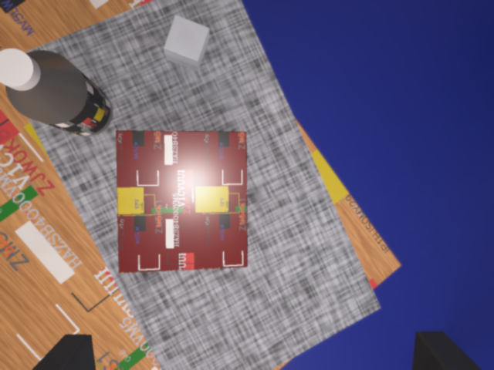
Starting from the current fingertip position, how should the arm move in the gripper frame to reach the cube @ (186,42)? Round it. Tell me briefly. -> You'd move 8 cm left, 16 cm up and 36 cm forward.
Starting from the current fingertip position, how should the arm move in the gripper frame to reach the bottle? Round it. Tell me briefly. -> You'd move 18 cm left, 9 cm up and 22 cm forward.
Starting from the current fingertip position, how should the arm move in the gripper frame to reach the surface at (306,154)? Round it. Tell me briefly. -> You'd move 8 cm right, 1 cm up and 40 cm forward.
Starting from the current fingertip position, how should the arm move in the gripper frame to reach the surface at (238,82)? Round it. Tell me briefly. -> You'd move 2 cm left, 12 cm up and 41 cm forward.
